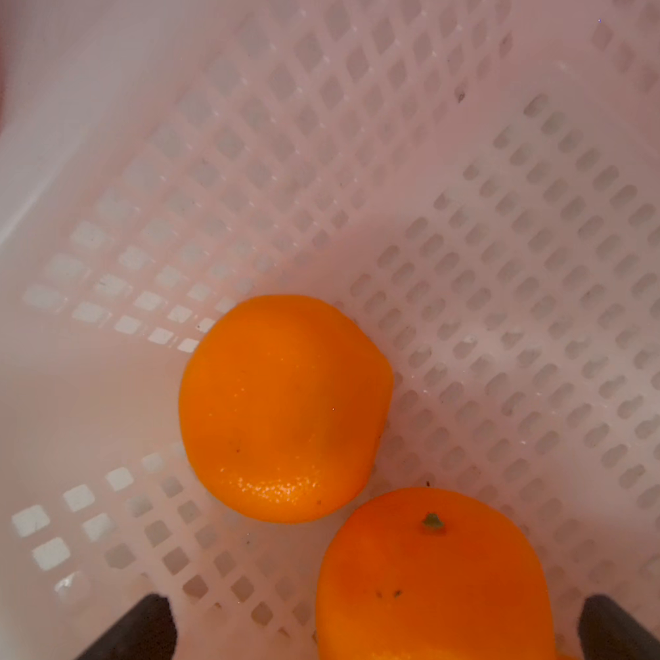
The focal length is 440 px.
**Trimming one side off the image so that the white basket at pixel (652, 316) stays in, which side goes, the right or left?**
left

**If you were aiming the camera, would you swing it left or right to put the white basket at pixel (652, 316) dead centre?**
right

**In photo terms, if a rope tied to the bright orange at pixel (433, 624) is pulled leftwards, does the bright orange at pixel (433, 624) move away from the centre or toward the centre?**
toward the centre

